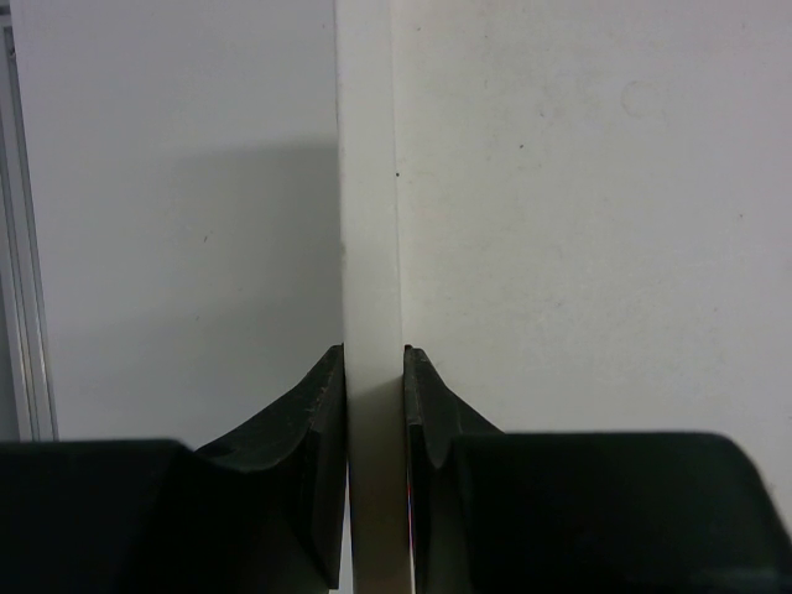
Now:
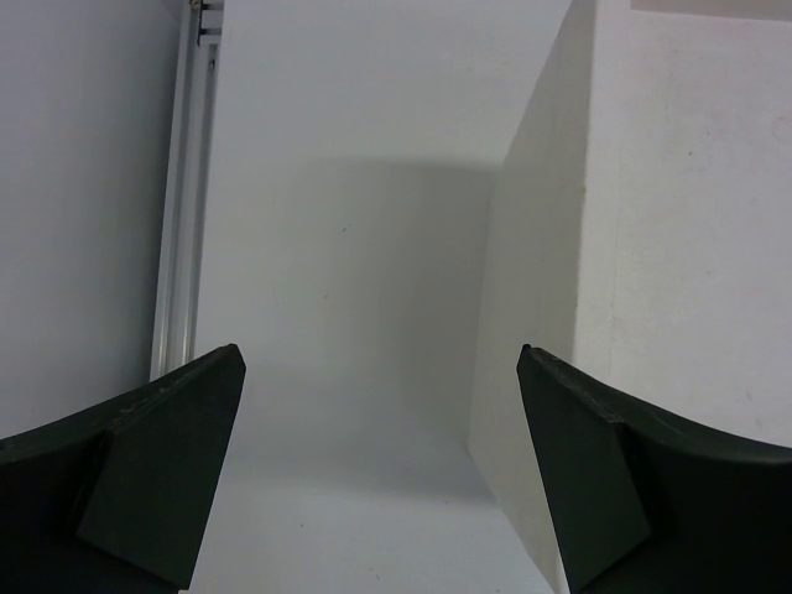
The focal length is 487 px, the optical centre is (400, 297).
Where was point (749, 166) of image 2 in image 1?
[596, 154]
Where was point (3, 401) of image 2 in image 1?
out of view
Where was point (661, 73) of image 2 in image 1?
[475, 37]
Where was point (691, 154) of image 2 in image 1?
[522, 146]
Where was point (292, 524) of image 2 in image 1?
hidden
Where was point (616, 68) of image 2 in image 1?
[377, 53]
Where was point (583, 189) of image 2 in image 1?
[343, 244]
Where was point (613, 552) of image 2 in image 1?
on the gripper
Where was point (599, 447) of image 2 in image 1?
on the gripper
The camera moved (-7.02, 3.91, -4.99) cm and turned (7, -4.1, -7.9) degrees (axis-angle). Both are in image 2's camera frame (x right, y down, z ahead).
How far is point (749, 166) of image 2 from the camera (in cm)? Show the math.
In image 1: (596, 154)
Lens distortion: small
With the camera's turn undone = (596, 154) rotated by (-7, 4.1, 7.9) degrees = (646, 244)
Parallax in x = 646 − 749 = -103 px
Pixels from centre = 646 − 400 = 246 px
Depth = (focal length × move right − pixels from centre × move ahead) ÷ parallax = (487 × (-7.02) − 246 × (-4.99)) ÷ (-103) = (-3418.74 − (-1227.54)) ÷ (-103) = -2191.2 ÷ (-103) = 21.3 cm
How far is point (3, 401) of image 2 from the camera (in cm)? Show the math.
In image 1: out of view, so can't triangulate
Estimated depth ≈ 36.0 cm
